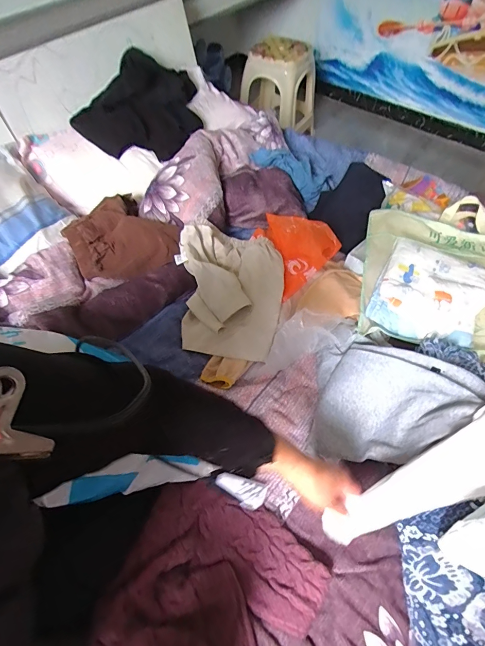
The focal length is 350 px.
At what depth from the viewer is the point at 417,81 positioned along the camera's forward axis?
6.704 ft

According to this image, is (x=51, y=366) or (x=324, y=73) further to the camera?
(x=324, y=73)

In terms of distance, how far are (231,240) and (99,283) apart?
0.325 metres

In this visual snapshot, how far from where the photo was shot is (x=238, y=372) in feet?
2.355

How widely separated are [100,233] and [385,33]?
84.43 inches

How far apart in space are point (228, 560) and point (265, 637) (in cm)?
10.5

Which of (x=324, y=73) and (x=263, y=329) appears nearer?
(x=263, y=329)

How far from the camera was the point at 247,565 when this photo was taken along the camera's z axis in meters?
0.536

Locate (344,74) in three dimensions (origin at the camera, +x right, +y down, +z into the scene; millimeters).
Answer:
(650, -1580, 2246)

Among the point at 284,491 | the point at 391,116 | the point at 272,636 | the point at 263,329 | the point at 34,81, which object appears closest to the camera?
the point at 272,636

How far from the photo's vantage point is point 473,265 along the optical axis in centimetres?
77.8

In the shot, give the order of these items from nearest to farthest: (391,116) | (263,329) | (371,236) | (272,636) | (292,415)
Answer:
(272,636) < (292,415) < (263,329) < (371,236) < (391,116)

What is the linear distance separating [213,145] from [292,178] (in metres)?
0.253

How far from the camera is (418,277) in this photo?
760 mm

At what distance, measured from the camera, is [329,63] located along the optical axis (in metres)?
2.278

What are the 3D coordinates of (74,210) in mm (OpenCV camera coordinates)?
(-477, -322, 1006)

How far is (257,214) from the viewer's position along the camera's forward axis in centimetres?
95.0

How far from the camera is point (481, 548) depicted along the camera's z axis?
19.16 inches

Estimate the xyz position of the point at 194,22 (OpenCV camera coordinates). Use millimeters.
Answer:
(-231, -1444, 1694)

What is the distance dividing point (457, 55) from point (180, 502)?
246.0 centimetres

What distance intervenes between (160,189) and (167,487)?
0.703 m

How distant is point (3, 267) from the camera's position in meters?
0.839

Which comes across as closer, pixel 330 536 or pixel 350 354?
pixel 330 536
